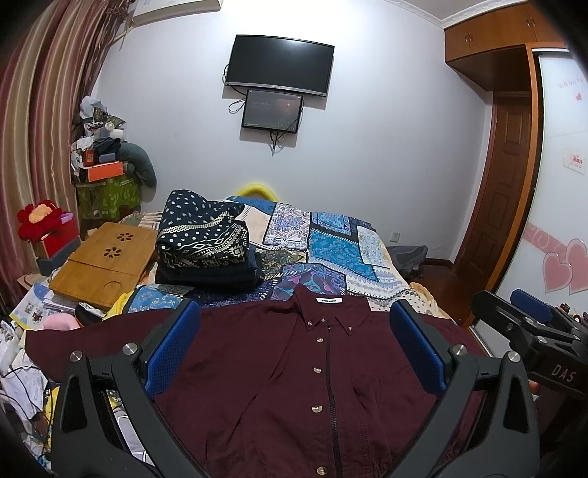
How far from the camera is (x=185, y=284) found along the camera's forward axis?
20.21 inches

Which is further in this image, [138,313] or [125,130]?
[125,130]

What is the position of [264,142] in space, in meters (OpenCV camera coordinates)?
(-0.224, -0.706, 1.566)

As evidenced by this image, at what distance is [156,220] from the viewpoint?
1.03 metres

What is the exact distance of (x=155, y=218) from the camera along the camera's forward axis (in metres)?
1.05

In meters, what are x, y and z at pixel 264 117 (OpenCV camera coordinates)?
(-0.212, -0.847, 1.420)

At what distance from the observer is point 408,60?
1297 mm

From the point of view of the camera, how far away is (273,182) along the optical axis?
1.70 meters

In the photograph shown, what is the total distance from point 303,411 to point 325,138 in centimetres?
168.5

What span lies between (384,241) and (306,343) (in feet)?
5.89

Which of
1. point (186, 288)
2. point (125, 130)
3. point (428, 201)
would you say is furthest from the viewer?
point (428, 201)

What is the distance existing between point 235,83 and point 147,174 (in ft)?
3.12

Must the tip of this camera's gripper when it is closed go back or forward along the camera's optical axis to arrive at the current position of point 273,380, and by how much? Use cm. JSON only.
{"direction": "forward", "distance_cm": 15.7}

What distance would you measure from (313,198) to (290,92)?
33.58 inches

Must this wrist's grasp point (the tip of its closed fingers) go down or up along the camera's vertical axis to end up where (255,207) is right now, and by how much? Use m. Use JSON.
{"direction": "up", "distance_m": 0.166}

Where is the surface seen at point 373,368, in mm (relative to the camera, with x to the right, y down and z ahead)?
(134, 224, 323)

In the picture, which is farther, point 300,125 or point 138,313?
point 300,125

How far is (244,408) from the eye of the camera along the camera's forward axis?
8.80 inches

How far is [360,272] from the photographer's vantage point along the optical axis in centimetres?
76.6

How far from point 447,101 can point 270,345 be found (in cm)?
232.0

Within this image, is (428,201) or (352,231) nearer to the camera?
(352,231)

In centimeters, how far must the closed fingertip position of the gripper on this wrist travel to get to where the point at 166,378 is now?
8.5

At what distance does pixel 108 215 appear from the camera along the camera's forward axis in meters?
1.18

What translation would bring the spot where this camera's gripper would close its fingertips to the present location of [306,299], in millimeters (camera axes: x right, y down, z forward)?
(26, 101, 352)

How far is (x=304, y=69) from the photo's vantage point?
1.30m

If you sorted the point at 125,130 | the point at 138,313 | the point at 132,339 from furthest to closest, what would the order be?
1. the point at 125,130
2. the point at 138,313
3. the point at 132,339

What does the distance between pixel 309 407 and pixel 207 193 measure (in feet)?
5.64
